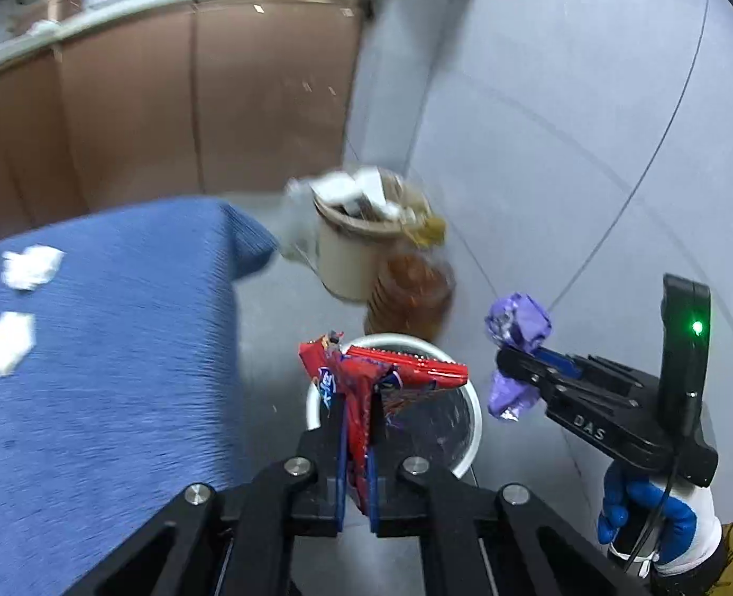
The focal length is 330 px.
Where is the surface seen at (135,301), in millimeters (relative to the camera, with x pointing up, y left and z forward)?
(0, 189, 219)

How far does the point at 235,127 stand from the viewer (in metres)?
0.793

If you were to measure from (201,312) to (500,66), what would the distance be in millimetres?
594

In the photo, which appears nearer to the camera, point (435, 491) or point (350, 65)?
point (435, 491)

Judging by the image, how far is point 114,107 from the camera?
23.22 inches

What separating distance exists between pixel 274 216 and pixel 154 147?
0.470m

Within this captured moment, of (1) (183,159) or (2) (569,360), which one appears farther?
(1) (183,159)

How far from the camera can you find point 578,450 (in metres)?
0.363

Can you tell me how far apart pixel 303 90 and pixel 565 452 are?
101.6cm

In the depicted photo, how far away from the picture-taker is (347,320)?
0.829 metres

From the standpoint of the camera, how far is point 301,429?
623mm

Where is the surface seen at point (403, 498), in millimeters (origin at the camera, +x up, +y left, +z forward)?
(-46, -9, 65)

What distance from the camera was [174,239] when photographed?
27.2cm

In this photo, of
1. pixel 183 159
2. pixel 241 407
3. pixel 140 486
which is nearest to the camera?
pixel 140 486

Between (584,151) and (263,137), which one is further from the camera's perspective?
(263,137)

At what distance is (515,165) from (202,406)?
20.93 inches

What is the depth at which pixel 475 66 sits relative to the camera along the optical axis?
494mm

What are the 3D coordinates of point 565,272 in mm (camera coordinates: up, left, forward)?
(39, -277, 392)

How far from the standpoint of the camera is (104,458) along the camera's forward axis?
0.137 m

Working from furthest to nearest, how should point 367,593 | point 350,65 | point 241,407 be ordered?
point 350,65 → point 367,593 → point 241,407

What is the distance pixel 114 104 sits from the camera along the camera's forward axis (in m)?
0.584

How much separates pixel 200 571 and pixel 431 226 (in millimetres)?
575

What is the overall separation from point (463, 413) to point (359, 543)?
33.0 cm
